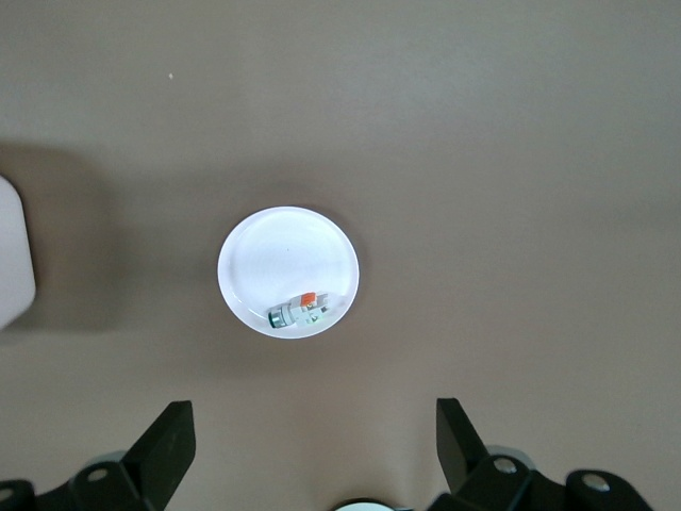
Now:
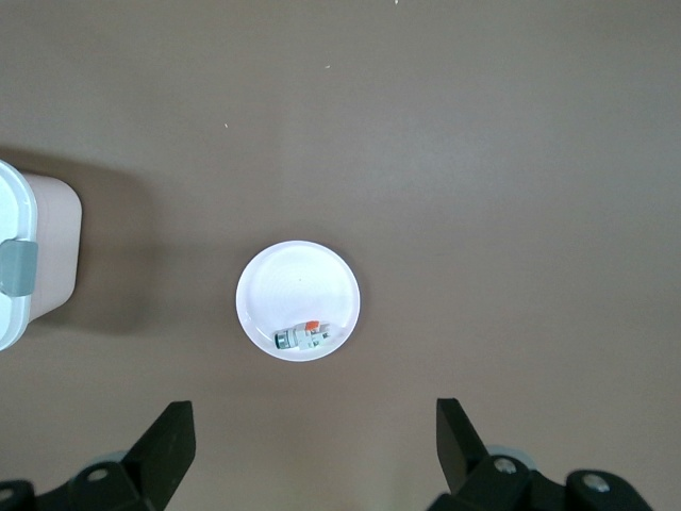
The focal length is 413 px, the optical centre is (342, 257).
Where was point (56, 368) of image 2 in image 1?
[39, 374]
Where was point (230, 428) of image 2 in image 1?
[236, 411]
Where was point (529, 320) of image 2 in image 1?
[550, 265]
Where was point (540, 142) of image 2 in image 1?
[557, 50]
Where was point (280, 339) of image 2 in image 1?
[274, 317]
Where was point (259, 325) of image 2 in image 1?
[249, 304]
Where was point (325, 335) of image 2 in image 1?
[323, 309]
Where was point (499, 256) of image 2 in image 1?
[513, 196]
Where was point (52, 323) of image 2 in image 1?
[23, 328]
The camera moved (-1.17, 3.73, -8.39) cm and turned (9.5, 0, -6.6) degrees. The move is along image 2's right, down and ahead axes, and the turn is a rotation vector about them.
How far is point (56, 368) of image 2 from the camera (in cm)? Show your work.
Same point in image 1: (39, 374)
Lens distortion: small
Without the rotation = (39, 374) rotated by (-9.5, 0, 6.6) degrees = (6, 413)
Shift in x = 6 − 56 = -50 px
Pixels from centre = 6 − 342 = -336 px
Depth = (focal length × move right − pixels from centre × move ahead) / shift = (413 × (-1.17) − (-336) × (-8.39)) / (-50) = (-483.21 − 2819.04) / (-50) = -3302.25 / (-50) = 66.0 cm
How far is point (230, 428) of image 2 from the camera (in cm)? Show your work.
Same point in image 1: (236, 411)
Lens distortion: small
Without the rotation = (236, 411) rotated by (-9.5, 0, 6.6) degrees = (205, 480)
Shift in y = 480 − 428 = 52 px
Pixels from centre = 480 − 257 = 223 px
Depth = (focal length × move down − pixels from centre × move ahead) / shift = (413 × 3.73 − 223 × (-8.39)) / 52 = (1540.49 − (-1870.97)) / 52 = 3411.46 / 52 = 65.6 cm
